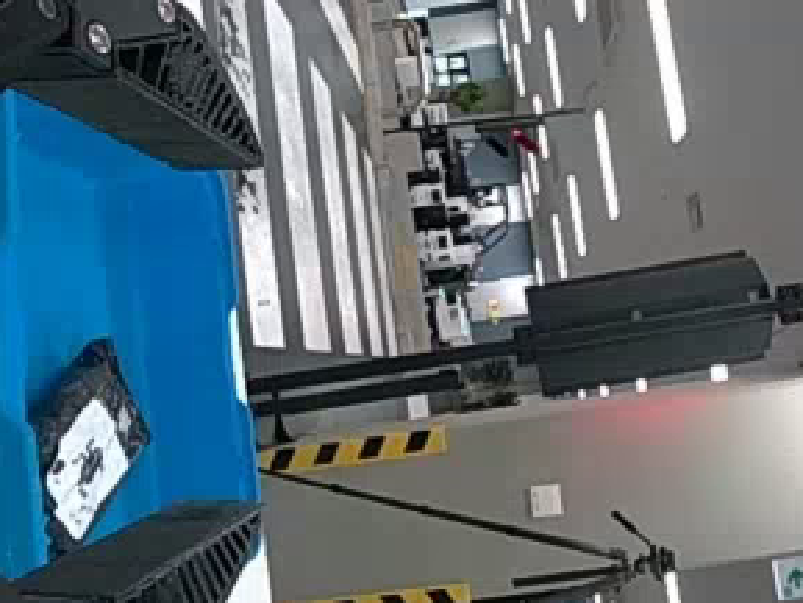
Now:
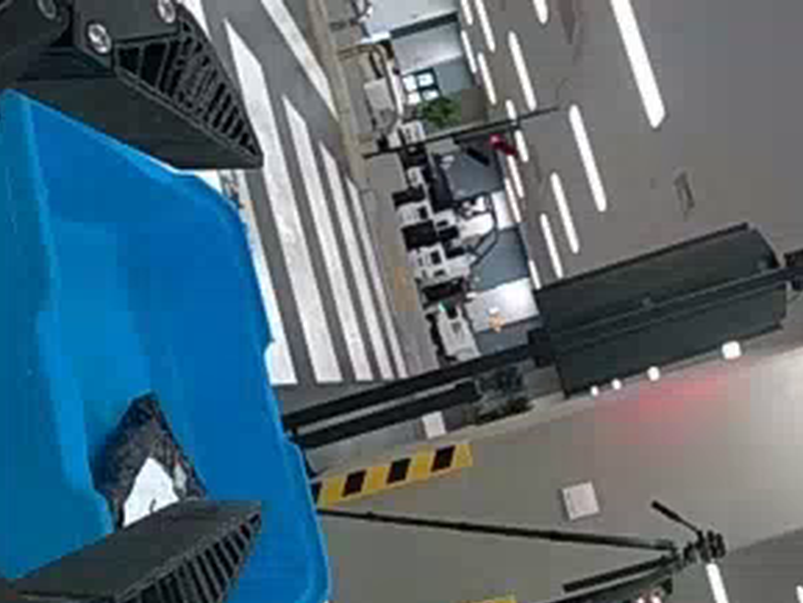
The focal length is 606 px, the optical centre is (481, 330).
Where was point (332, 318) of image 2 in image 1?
[329, 287]
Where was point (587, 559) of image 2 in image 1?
[540, 558]
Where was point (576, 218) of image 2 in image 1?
[587, 222]
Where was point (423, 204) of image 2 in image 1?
[437, 187]
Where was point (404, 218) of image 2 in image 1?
[416, 198]
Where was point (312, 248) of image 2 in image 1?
[319, 216]
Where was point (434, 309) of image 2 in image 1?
[434, 293]
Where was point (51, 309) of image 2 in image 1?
[7, 248]
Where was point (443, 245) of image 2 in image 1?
[451, 231]
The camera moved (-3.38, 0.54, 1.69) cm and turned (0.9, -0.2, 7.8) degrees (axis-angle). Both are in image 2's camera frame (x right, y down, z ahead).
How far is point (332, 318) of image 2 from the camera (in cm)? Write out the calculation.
In image 1: (329, 287)
Lens distortion: small
Without the rotation = (329, 287) rotated by (-0.9, 0.2, -7.8) degrees = (328, 317)
Parallax in x = 328 - 332 = -4 px, too small to triangulate
Depth ≈ 405.2 cm
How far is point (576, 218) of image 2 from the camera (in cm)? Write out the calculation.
In image 1: (587, 222)
Lens distortion: small
Without the rotation = (587, 222) rotated by (-0.9, 0.2, -7.8) degrees = (574, 218)
Parallax in x = 574 - 576 = -2 px, too small to triangulate
Depth ≈ 749.3 cm
